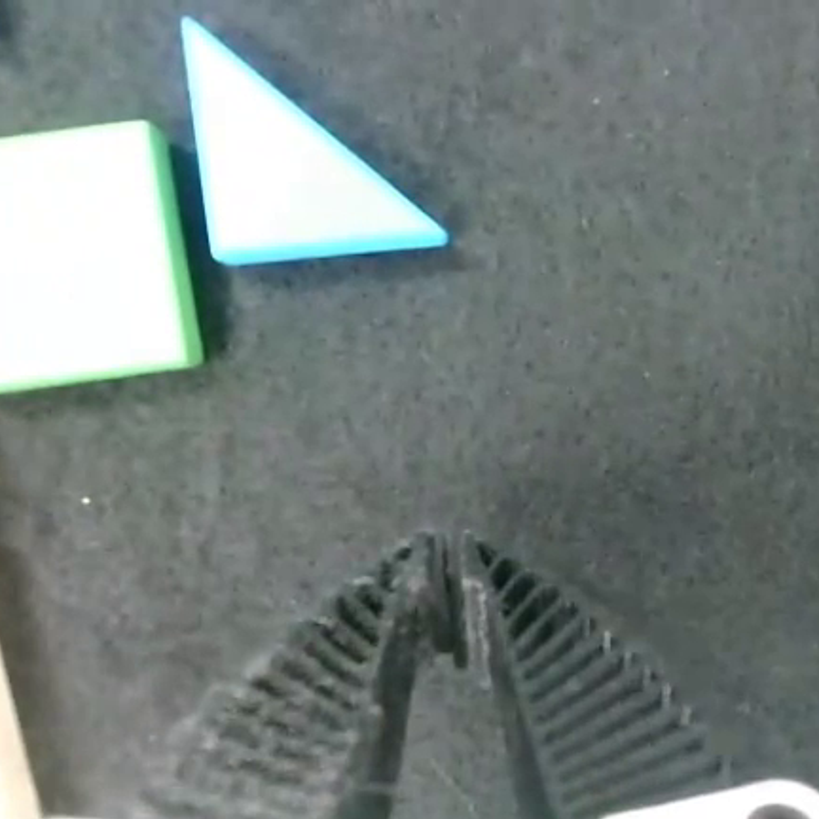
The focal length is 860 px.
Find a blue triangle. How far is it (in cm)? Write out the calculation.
Position in the image: (287, 188)
Edge pixels: (212, 253), (320, 125)
Size in pixels = sqrt((320 - 212)^2 + (253 - 125)^2) = 167 px
True size ≈ 2.5 cm
Depth = focal length * true size / size in pixels = 860 * 2.5 / 167 = 12.9 cm
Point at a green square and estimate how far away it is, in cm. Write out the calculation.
Position in the image: (55, 260)
Edge pixels: (38, 135), (72, 381)
Size in pixels = sqrt((72 - 38)^2 + (381 - 135)^2) = 248 px
True size ≈ 3.6 cm
Depth = focal length * true size / size in pixels = 860 * 3.6 / 248 = 12.5 cm
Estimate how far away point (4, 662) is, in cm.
13.8
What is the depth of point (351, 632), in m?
0.105
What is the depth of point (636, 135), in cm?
13.8
